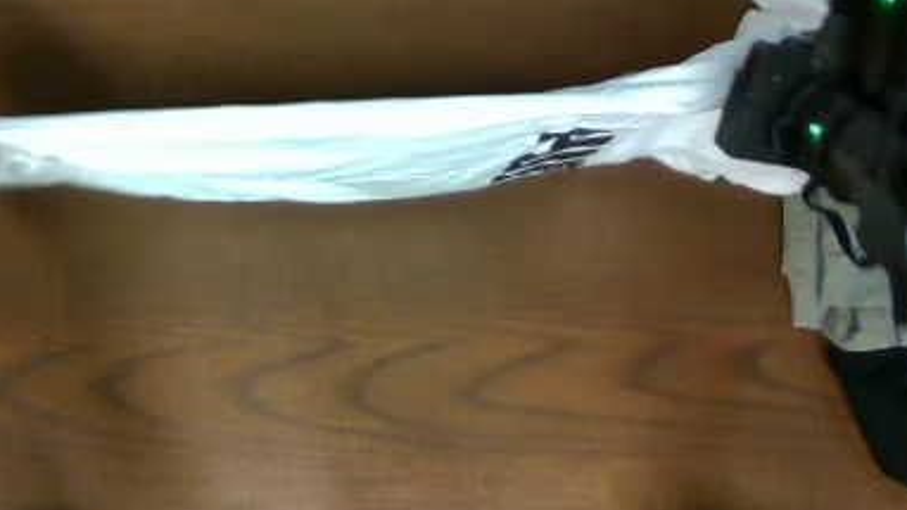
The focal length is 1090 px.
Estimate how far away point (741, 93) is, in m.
0.587
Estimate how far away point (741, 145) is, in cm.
59.7
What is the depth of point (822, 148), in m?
0.543
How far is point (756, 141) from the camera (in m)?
0.596
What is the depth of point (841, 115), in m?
0.543
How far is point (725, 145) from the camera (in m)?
0.597
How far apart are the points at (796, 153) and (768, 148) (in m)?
0.024
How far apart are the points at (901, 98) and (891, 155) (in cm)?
2.6
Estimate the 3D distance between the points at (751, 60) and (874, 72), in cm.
9.3
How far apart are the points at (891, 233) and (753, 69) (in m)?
0.160
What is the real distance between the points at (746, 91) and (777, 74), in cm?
1.8
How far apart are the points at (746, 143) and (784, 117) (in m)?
0.024
